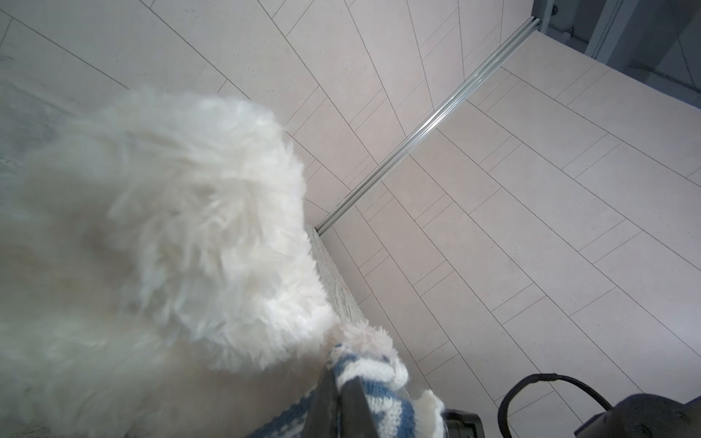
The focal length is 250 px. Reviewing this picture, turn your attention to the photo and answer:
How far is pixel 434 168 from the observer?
838 millimetres

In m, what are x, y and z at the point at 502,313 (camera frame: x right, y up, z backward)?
(0.450, -0.204, -0.666)

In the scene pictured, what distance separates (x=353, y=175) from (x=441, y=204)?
0.315 metres

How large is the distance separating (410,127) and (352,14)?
416 millimetres

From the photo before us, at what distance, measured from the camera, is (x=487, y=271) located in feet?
2.310

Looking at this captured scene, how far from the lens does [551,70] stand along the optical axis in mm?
726

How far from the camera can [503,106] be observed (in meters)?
0.770

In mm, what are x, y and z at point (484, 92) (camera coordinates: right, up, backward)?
(483, 434, -808)

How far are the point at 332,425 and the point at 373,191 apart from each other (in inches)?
35.49

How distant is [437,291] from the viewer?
2.481 ft

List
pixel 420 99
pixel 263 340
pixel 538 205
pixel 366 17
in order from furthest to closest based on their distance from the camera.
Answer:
pixel 420 99 > pixel 538 205 > pixel 366 17 > pixel 263 340

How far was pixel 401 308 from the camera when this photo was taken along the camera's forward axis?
0.798m

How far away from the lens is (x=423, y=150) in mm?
869

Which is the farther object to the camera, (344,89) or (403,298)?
(403,298)

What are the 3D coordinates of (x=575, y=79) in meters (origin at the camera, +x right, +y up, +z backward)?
(0.674, 0.408, -0.694)

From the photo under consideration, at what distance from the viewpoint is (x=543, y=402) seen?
595 millimetres

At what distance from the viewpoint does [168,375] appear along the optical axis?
0.089 metres

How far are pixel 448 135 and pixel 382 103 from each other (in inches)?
11.10

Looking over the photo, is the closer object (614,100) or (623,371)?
(623,371)

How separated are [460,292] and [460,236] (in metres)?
0.158

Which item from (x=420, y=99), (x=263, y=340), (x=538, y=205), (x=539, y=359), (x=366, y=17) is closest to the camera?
(x=263, y=340)

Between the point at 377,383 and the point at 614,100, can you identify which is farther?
the point at 614,100

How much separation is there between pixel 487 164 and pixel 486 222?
176 millimetres
